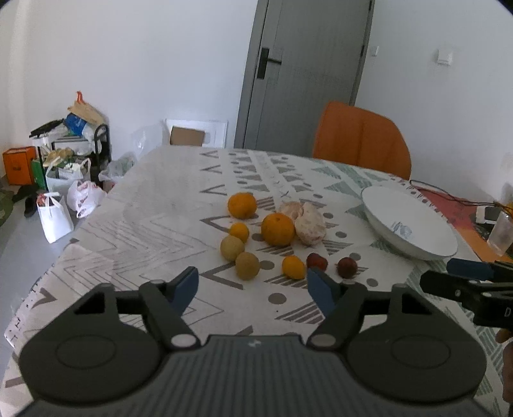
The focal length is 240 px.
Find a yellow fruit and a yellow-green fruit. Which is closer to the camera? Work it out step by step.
Yellow fruit: at (239, 230), depth ≈ 27.5 cm
Yellow-green fruit: at (232, 245), depth ≈ 24.9 cm
Compare the depths: 24.9 < 27.5
Answer: yellow-green fruit
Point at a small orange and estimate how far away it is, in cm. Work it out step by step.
Pixel: (241, 203)
Edges: (227, 206), (256, 205)
Size in pixels = √((256 − 227)² + (206 − 205)²) = 29 px
True size ≈ 3.8 cm
Depth = focal length × true size ÷ size in pixels = 240 × 3.8 ÷ 29 = 31.4 cm
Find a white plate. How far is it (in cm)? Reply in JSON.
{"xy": [412, 226], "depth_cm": 38.0}
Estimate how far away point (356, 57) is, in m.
1.42
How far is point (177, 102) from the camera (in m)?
1.49
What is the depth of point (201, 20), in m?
1.18
